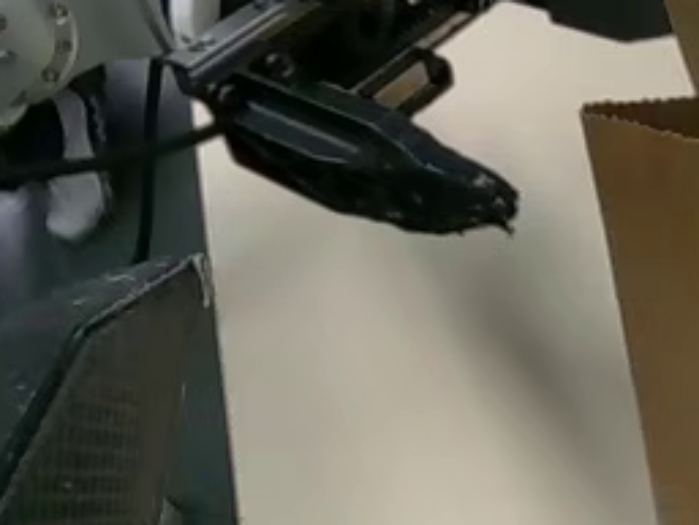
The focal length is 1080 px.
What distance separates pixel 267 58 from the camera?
0.25 metres

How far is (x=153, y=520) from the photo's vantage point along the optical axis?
9.4 cm

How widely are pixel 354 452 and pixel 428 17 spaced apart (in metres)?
0.15

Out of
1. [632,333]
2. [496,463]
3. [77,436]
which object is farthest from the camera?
[496,463]

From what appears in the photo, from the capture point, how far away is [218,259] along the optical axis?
1.475 feet

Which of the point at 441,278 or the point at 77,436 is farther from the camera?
the point at 441,278

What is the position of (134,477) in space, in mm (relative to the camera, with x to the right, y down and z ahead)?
(-16, 16, 87)

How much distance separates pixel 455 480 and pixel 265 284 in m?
0.12

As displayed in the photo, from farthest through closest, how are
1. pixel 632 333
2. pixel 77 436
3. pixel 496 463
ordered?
pixel 496 463, pixel 632 333, pixel 77 436

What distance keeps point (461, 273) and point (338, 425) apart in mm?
69

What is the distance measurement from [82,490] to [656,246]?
145mm

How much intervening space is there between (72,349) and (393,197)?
0.507ft

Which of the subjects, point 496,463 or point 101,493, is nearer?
point 101,493

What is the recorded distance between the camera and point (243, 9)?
25.7 centimetres

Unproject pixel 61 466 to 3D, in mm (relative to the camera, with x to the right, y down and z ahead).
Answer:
(-19, 13, 74)

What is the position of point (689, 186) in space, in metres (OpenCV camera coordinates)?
(0.060, -0.013, 0.184)

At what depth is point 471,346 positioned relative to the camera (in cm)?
37.0

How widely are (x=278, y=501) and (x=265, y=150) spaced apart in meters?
0.15

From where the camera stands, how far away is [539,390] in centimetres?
34.8

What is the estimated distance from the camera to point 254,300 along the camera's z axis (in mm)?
427

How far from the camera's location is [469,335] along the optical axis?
1.226 ft

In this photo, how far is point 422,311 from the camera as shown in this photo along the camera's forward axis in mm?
389
